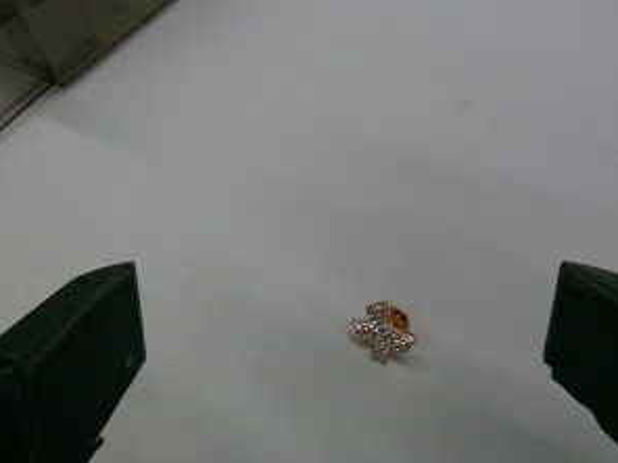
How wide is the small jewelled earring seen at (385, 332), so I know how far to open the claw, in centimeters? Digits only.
1.7
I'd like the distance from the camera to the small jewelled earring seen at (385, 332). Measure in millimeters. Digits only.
123
